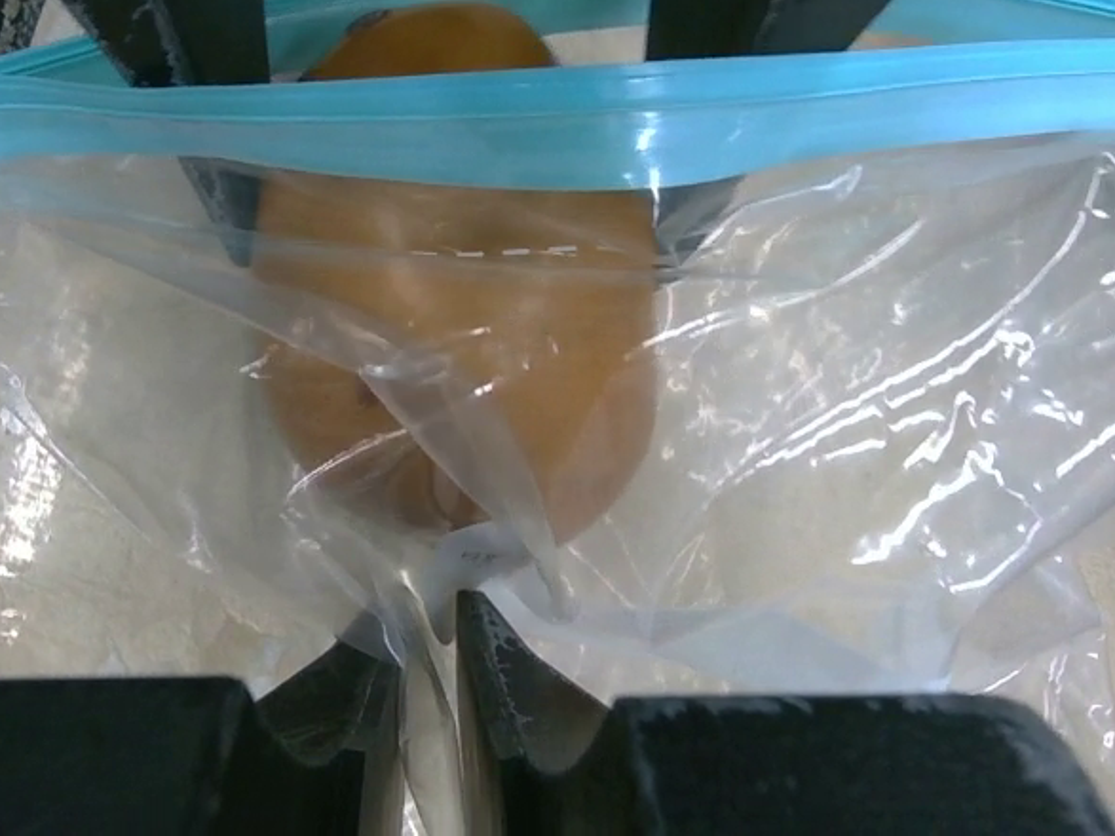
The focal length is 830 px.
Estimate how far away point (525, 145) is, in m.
0.088
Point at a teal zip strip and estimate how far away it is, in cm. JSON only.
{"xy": [684, 122], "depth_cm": 8.7}
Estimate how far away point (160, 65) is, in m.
0.093
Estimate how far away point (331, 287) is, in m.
0.115
